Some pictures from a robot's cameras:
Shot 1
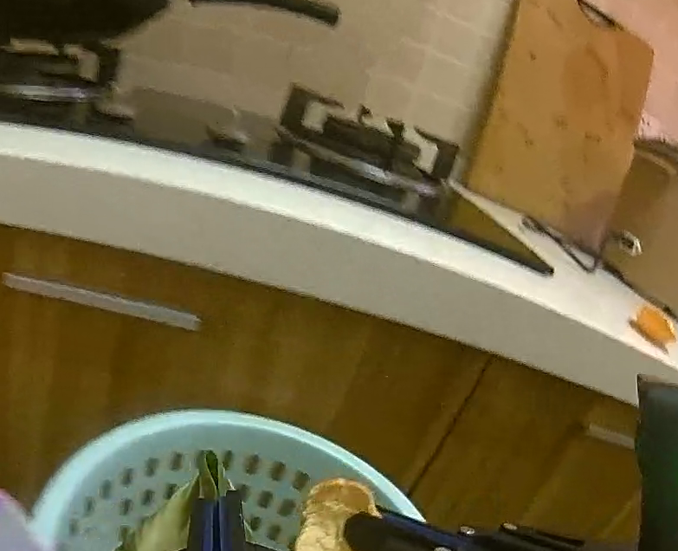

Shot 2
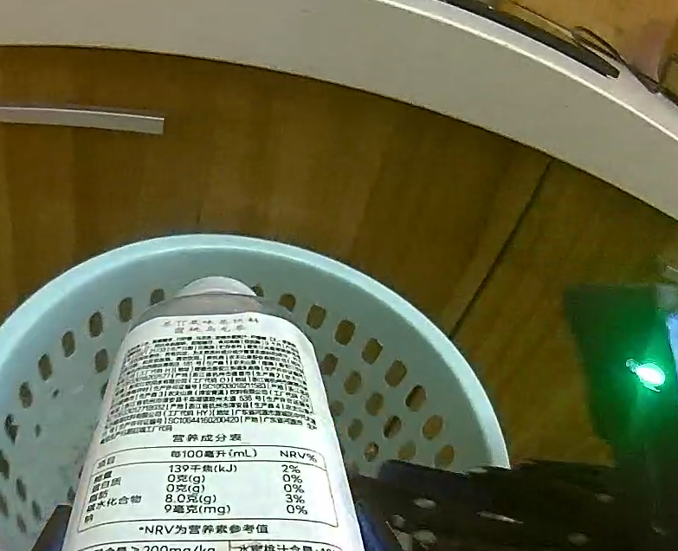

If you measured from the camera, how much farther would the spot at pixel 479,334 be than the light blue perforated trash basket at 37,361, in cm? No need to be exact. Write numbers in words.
Seventeen centimetres.
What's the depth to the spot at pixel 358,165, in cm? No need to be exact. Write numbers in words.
Thirty-one centimetres.
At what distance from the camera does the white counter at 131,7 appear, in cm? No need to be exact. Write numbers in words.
Twenty-two centimetres.
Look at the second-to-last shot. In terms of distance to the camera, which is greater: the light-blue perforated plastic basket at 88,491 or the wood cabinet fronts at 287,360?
The wood cabinet fronts.
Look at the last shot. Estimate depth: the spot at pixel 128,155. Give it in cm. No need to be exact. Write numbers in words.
Twenty-nine centimetres.
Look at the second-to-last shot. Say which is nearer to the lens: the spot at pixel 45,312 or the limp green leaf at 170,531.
The limp green leaf at 170,531.
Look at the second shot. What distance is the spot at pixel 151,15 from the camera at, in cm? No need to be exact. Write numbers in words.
Twenty-three centimetres.
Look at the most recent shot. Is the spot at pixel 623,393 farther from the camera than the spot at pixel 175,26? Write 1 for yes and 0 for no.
0
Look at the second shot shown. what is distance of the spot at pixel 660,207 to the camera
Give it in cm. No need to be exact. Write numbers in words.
Thirty-one centimetres.
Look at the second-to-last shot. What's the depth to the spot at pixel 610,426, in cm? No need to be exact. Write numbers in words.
Forty-six centimetres.
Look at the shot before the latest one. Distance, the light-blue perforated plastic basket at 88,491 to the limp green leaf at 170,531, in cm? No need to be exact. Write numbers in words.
Twenty-one centimetres.
